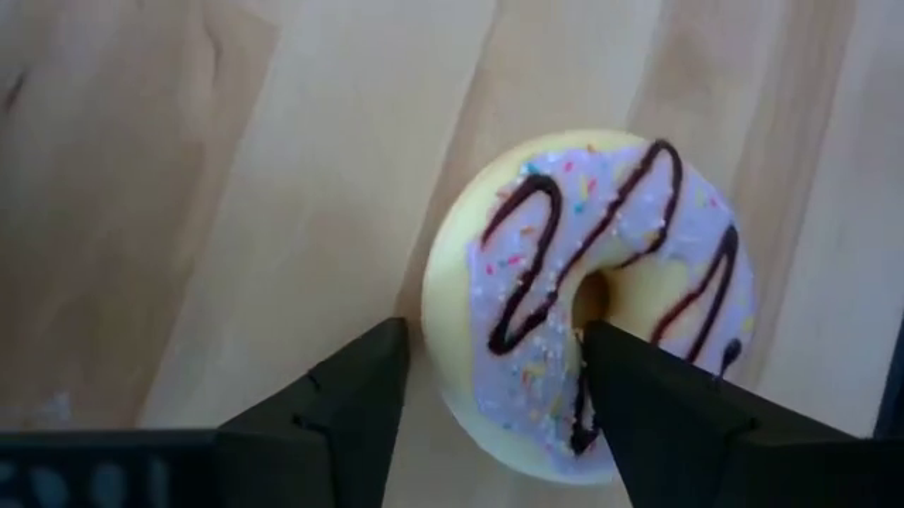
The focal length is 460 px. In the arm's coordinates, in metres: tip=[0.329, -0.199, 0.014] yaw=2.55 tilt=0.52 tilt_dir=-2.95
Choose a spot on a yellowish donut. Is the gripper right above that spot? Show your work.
Yellowish donut: pixel (588, 233)
Spot straight below the gripper: (498, 338)
Error right in the image ≈ 0.009 m
Error up in the image ≈ 0.024 m
Image right, in the arm's axes = (cos(yaw), sin(yaw)) = (cos(2.55), sin(2.55)) = (-0.830, 0.558)
Image up, in the arm's axes = (-sin(yaw), cos(yaw)) = (-0.558, -0.830)
Move = error right * image right + error up * image up = 0.009 * (-0.830, 0.558) + 0.024 * (-0.558, -0.830) = (-0.021, -0.015) m
New position = tip + move = (0.329, -0.199) + (-0.021, -0.015) = (0.308, -0.214) m
Distance to move = sqrt((-0.021)^2 + (-0.015)^2) = 0.026 m
Lined up (within 0.02 m)? 0.026 >= 0.02, so no
